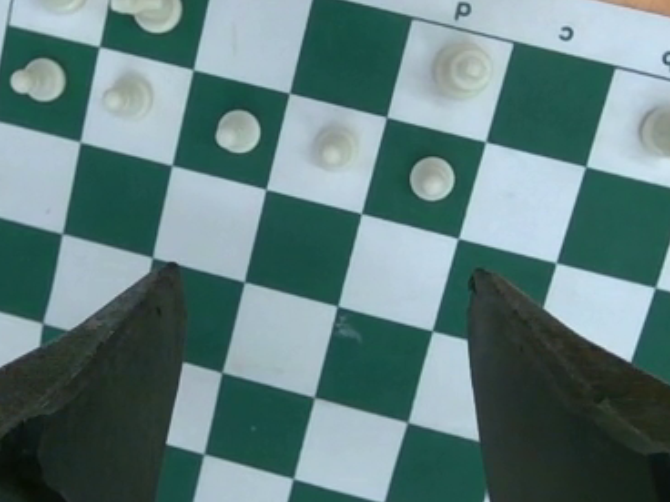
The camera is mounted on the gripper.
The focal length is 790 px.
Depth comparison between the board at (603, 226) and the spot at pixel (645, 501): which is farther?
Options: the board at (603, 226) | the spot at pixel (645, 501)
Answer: the board at (603, 226)
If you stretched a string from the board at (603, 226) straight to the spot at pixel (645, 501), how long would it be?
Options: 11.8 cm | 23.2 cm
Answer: 23.2 cm
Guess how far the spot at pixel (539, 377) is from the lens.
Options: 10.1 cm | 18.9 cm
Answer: 10.1 cm
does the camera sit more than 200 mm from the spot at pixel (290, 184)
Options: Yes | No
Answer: Yes
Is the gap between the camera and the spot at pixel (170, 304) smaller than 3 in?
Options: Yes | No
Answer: No
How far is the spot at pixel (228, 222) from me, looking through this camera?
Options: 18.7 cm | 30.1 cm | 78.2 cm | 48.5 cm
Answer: 30.1 cm
